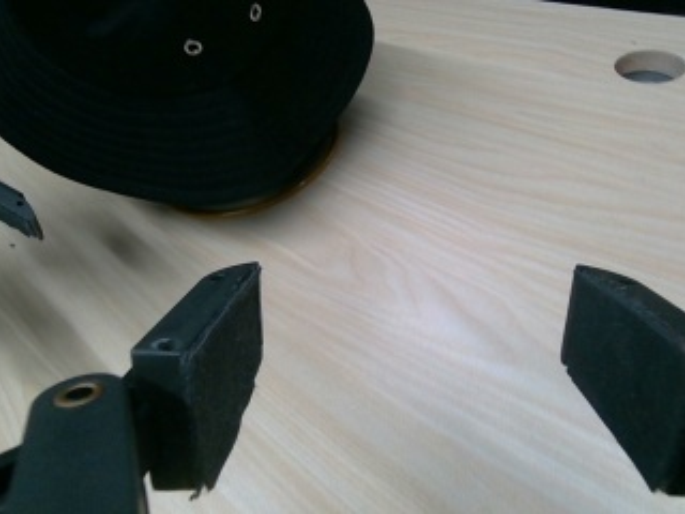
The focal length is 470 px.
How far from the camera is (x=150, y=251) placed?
33.9 centimetres

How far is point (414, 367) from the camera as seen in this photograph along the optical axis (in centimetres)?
23.5

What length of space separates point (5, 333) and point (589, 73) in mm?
465

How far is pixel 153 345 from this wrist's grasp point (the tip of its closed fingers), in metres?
0.06

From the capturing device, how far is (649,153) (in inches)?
11.36

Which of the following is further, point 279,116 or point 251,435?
point 279,116

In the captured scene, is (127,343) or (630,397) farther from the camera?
(127,343)

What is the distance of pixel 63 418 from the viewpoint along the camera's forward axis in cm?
6.0

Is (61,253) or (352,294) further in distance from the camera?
(61,253)

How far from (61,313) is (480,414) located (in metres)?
0.28

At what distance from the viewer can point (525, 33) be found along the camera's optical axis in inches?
16.37

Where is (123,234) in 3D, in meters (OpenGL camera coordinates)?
(-0.165, 0.017, -0.358)

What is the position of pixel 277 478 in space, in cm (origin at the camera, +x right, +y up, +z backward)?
(-3.0, -10.3, -21.7)

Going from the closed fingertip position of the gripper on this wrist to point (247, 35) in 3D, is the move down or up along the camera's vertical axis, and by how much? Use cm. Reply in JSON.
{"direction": "up", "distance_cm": 12.6}

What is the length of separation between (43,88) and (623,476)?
355 millimetres

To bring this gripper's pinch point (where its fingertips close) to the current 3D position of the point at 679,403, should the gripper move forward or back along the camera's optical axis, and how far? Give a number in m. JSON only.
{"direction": "back", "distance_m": 0.047}

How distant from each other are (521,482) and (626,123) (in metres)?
0.26

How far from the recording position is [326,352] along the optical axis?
253 mm

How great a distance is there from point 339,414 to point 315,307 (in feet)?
0.22

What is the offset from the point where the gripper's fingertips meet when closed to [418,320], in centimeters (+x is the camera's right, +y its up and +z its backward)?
(2.7, -2.6, -14.0)

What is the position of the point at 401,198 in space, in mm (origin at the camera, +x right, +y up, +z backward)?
(40, 40, -315)

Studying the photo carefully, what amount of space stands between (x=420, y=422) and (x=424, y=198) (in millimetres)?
151

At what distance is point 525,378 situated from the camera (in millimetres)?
218

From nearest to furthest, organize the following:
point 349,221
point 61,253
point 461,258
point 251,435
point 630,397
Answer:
1. point 630,397
2. point 251,435
3. point 461,258
4. point 349,221
5. point 61,253

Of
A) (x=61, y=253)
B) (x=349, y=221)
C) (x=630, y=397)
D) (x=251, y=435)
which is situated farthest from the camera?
(x=61, y=253)

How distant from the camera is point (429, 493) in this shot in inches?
7.76

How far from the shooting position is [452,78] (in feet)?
1.29
